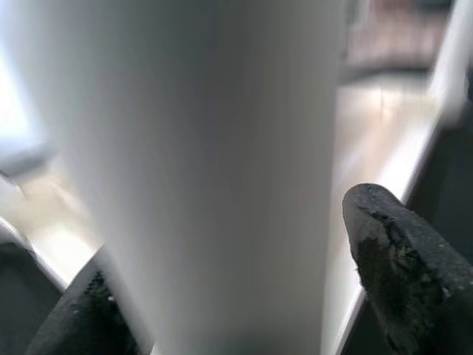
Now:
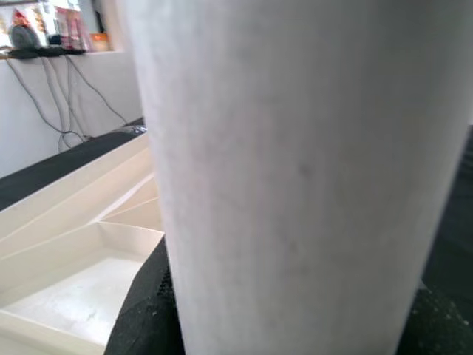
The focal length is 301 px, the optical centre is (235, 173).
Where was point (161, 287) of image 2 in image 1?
on the gripper
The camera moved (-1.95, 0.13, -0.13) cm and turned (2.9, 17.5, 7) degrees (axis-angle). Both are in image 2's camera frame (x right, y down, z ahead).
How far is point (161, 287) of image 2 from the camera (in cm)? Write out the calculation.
Same point in image 1: it moves with the camera, so can't triangulate
Depth by eye ≈ 6.7 cm
